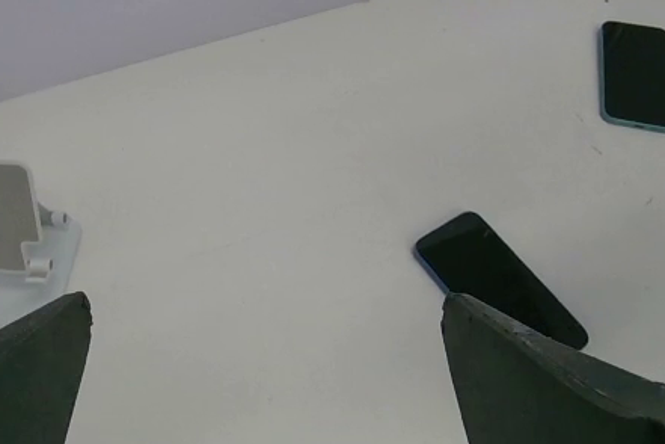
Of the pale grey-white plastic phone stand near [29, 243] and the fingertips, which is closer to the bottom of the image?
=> The fingertips
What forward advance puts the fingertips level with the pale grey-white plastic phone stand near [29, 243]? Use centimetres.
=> 20.0 cm
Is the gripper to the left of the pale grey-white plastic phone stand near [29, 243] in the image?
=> No
